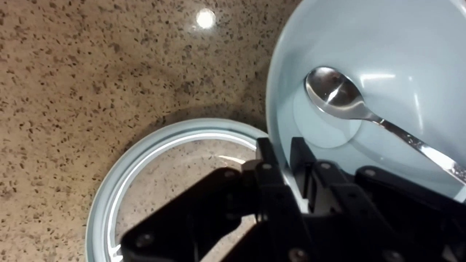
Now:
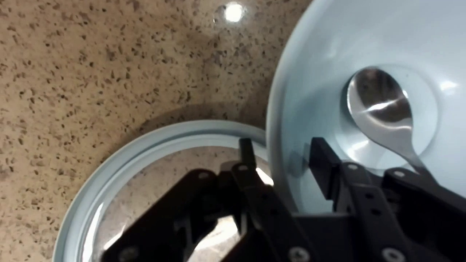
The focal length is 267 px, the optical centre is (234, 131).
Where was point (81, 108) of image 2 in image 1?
[73, 134]
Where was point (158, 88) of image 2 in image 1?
[138, 114]
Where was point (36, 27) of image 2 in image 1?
[31, 70]
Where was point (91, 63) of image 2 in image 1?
[80, 97]
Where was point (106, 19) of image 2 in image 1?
[92, 60]
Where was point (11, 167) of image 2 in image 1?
[14, 188]
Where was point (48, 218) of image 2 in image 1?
[48, 229]
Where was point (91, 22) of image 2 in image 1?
[79, 63]
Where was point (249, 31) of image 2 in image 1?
[211, 65]
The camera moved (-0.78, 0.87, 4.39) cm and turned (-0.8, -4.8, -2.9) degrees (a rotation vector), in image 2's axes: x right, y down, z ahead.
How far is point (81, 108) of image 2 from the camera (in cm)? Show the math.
Same point in image 1: (73, 134)
Lens distortion: small
Without the rotation = (73, 134) rotated by (0.8, 4.8, 2.9) degrees = (102, 123)
Parallax in x = 102 − 81 = 21 px
Pixels from centre = 102 − 234 = -132 px
Depth = (focal length × move right − pixels from centre × move ahead) ÷ parallax = (267 × (-0.78) − (-132) × 4.39) ÷ 21 = (-208.26 − (-579.48)) ÷ 21 = 371.22 ÷ 21 = 17.7 cm
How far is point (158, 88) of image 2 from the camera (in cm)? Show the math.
Same point in image 1: (138, 114)
Lens distortion: small
Without the rotation = (138, 114) rotated by (0.8, 4.8, 2.9) degrees = (164, 107)
Parallax in y = 107 − 88 = 19 px
Pixels from centre = 107 − 131 = -24 px
Depth = (focal length × move down − pixels from centre × move ahead) ÷ parallax = (267 × 0.87 − (-24) × 4.39) ÷ 19 = (232.29 − (-105.36)) ÷ 19 = 337.65 ÷ 19 = 17.8 cm
